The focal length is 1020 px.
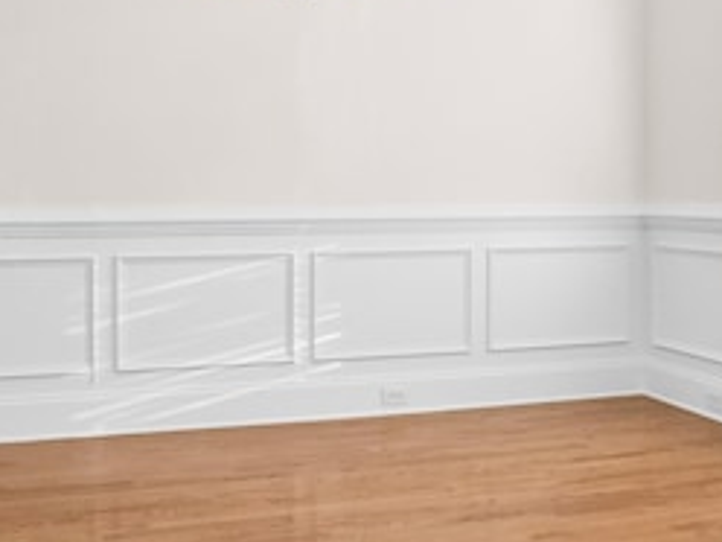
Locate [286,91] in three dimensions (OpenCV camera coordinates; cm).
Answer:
(-36, -88, 499)

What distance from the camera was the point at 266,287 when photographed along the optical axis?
16.4 ft

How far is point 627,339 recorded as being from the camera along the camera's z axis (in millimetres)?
5645

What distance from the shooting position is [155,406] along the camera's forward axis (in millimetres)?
4869

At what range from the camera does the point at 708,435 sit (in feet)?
15.5

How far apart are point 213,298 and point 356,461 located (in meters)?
1.13

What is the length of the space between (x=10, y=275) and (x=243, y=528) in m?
1.88

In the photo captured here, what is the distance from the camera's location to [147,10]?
4755 mm

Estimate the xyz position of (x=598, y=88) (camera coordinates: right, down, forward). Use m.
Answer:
(1.28, -0.99, 5.49)

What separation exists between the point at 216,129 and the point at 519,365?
200cm

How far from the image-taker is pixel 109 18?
4.71 metres

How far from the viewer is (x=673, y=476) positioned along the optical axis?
4078 millimetres

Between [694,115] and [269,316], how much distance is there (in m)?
2.38

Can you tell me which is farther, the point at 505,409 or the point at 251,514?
the point at 505,409

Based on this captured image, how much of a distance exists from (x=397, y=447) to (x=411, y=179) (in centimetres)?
141

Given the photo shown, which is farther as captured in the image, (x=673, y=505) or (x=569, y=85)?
(x=569, y=85)

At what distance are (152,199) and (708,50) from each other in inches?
111

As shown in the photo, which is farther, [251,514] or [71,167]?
[71,167]

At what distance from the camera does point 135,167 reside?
15.7 ft

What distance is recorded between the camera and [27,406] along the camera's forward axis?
4.70 metres

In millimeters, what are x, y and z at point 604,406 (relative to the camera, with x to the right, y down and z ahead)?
(1259, 694, 5356)
